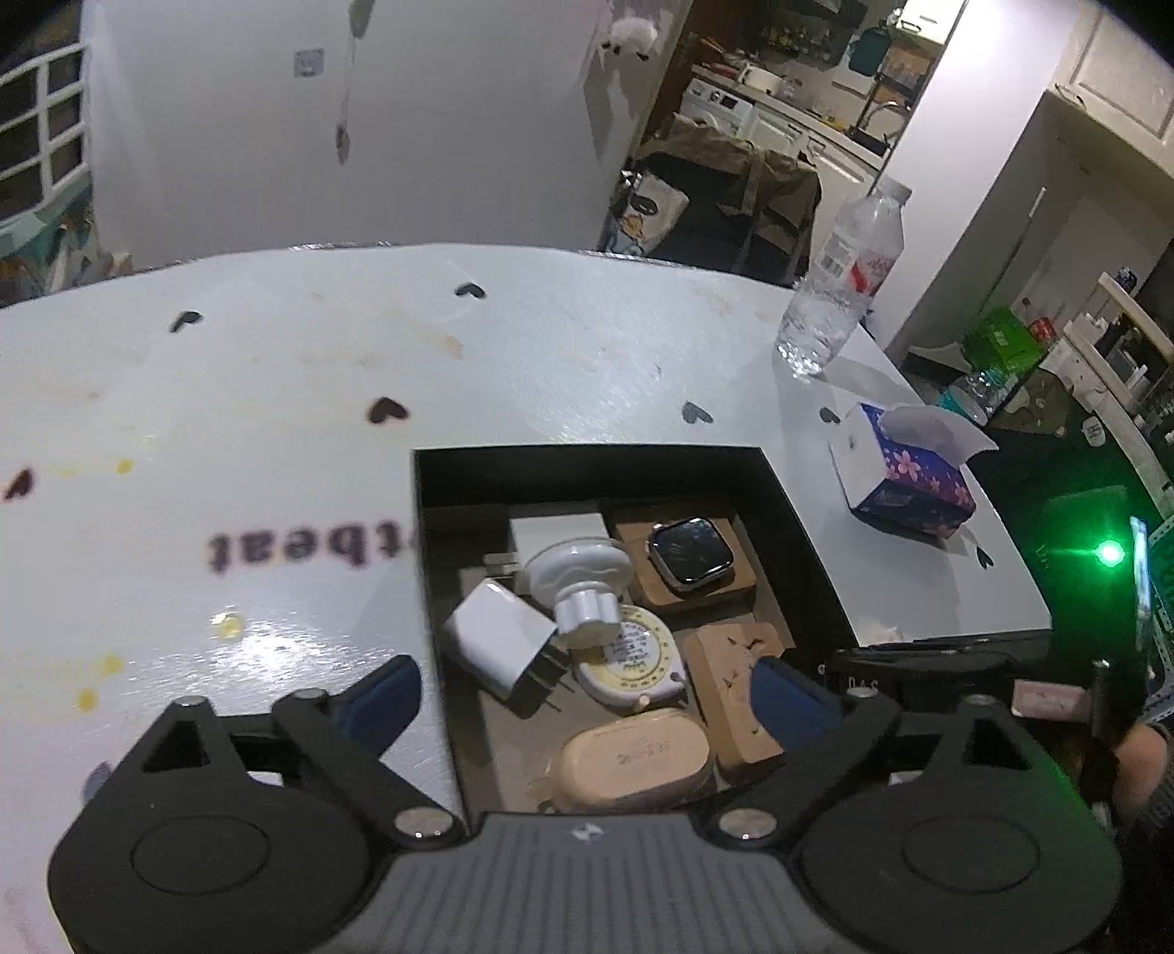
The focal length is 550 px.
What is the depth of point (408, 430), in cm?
33.6
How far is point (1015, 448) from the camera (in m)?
1.23
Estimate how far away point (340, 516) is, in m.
0.29
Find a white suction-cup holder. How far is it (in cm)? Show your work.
Location: (580, 577)
Edges: (555, 544), (619, 630)
Size in the image = √((619 - 555)² + (630 - 544)²) = 107 px
True size ≈ 4.9 cm
Depth = focal length · true size / size in the image = 550 · 4.9 / 107 = 25.2 cm
